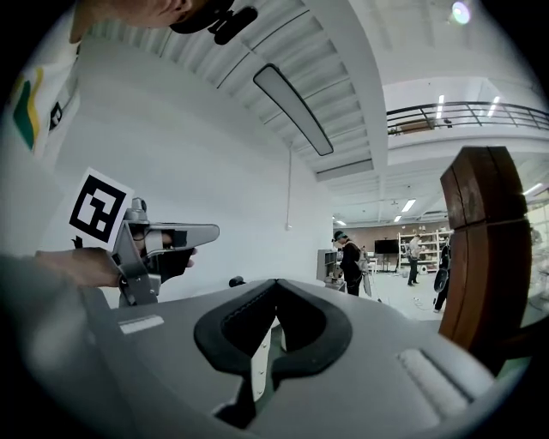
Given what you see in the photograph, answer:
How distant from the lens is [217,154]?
894 mm

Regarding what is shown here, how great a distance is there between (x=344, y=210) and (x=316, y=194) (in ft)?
7.056

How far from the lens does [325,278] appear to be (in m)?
1.959

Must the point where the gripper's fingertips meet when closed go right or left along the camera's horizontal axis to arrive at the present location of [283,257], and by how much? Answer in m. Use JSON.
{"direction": "right", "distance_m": 0.084}

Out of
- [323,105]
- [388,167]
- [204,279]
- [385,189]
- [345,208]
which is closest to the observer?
[204,279]

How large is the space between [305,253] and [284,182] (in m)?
1.045

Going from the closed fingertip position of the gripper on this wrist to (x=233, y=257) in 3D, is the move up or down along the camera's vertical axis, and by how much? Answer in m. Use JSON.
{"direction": "down", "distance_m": 0.263}

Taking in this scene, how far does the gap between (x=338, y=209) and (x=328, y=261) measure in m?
2.265

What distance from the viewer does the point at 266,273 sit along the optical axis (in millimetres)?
1208

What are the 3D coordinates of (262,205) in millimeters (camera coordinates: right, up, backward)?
(-141, 119, -1232)

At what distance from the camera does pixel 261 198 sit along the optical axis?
1.227 m

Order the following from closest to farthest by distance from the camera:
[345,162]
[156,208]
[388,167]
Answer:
[156,208]
[388,167]
[345,162]

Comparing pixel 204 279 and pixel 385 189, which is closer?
pixel 204 279

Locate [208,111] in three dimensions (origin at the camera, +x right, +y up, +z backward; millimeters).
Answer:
(-567, 875, -810)

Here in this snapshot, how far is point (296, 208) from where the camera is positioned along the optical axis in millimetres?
1690

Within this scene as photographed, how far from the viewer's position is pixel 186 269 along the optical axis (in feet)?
2.249

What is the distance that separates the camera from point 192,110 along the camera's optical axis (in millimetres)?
713

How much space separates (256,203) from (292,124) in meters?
1.047

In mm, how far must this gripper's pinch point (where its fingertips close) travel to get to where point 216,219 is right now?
883

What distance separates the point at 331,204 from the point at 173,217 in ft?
9.654

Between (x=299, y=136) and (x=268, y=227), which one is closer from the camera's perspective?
(x=268, y=227)

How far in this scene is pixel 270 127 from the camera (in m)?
1.387

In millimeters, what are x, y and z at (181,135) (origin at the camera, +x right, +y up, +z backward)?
(-657, 570, -676)

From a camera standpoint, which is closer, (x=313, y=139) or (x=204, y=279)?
(x=204, y=279)

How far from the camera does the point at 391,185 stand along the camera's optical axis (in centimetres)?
204.3

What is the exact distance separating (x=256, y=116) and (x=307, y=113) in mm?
664

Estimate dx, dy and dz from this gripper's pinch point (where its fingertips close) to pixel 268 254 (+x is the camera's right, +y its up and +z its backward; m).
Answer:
(-0.078, -0.310, -1.136)
